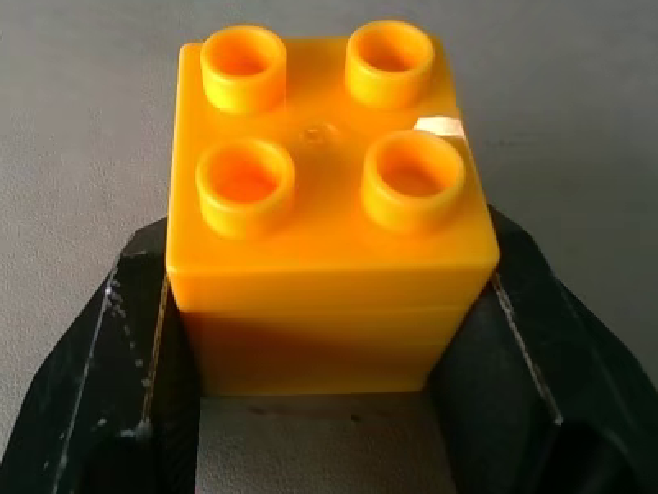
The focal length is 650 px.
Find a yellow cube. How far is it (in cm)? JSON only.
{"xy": [327, 220], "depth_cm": 6.8}
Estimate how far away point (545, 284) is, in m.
0.07
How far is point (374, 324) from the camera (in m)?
0.07
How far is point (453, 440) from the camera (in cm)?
7.9
